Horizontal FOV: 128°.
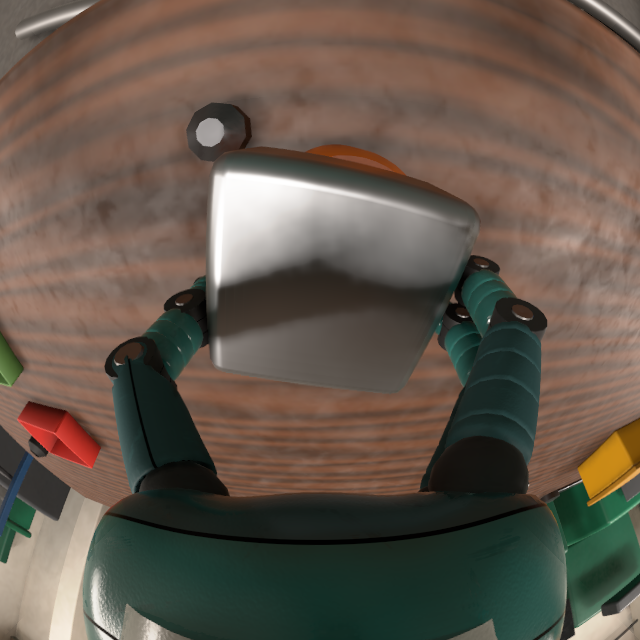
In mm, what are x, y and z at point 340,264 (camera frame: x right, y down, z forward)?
(6, -17, 87)

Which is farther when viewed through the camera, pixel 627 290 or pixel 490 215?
pixel 627 290

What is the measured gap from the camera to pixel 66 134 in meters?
0.15

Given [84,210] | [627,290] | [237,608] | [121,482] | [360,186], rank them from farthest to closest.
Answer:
[121,482]
[627,290]
[84,210]
[360,186]
[237,608]

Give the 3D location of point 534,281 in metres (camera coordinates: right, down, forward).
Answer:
(0.221, -0.040, 0.237)

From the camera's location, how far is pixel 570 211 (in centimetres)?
18.9

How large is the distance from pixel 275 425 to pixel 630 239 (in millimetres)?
537

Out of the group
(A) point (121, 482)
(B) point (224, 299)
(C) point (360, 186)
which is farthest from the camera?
(A) point (121, 482)

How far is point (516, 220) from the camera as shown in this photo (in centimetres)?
20.2

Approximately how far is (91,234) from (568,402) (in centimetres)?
74.1

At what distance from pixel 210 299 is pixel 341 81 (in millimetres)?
172

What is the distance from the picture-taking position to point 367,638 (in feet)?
0.05

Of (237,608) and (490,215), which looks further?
(490,215)

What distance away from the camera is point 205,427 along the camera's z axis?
1.257ft

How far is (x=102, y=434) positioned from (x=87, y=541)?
4465 millimetres

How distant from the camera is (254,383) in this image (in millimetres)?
320

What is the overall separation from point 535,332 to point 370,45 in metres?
0.20

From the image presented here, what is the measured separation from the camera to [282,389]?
1.068 feet

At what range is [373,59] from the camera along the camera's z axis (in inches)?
5.38

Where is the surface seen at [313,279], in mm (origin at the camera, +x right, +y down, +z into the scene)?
(-2, -13, 90)

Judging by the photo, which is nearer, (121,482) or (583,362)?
(583,362)

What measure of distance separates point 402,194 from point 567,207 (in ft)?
0.82

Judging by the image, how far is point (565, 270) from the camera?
22.7 cm
